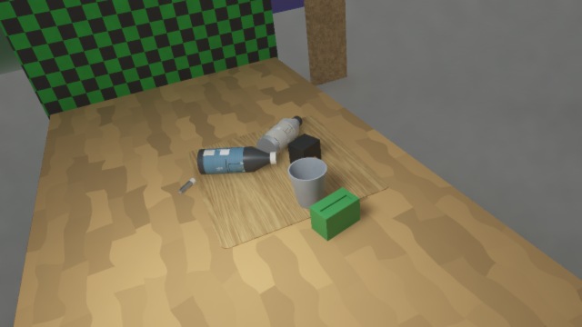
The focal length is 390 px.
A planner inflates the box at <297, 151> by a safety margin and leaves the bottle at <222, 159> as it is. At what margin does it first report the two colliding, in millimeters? 29
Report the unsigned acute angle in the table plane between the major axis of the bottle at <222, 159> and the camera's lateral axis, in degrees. 4
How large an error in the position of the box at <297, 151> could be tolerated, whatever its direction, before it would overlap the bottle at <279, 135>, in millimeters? 33
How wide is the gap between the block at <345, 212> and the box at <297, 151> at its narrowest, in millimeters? 161
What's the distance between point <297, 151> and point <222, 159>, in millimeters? 180
